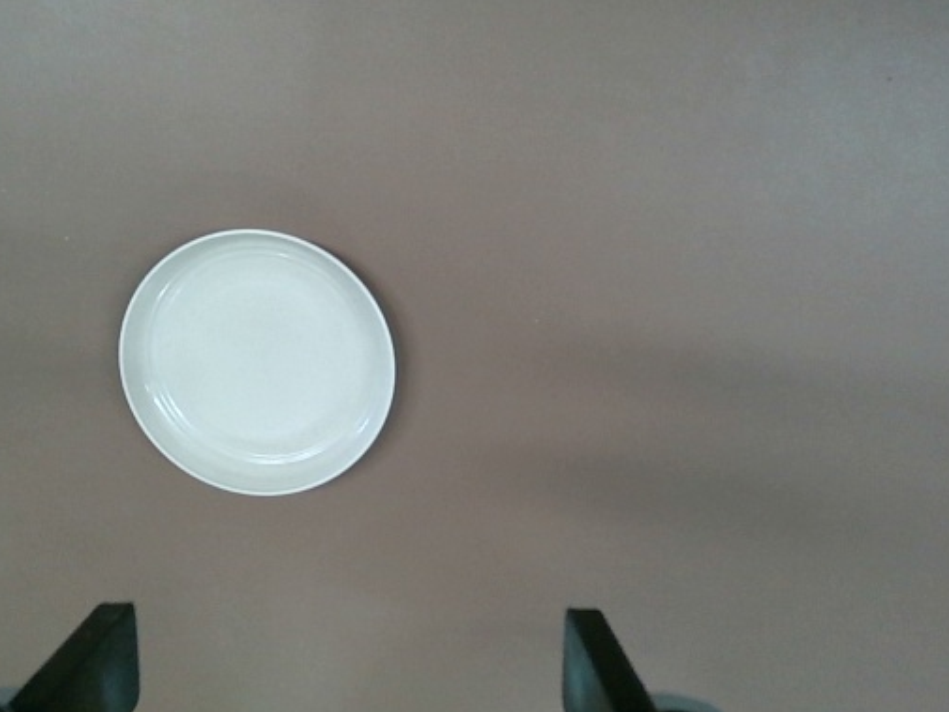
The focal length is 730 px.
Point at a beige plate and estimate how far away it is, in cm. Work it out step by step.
Location: (254, 363)
Edge pixels: (119, 362), (395, 362)
Size in pixels = 395 - 119 = 276 px
Actual size ≈ 20.1 cm
Distance = focal length × actual size / size in pixels = 730 × 20.1 / 276 = 53.2 cm
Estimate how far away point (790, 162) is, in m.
0.490
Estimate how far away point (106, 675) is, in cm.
13.3
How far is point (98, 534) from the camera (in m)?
0.594
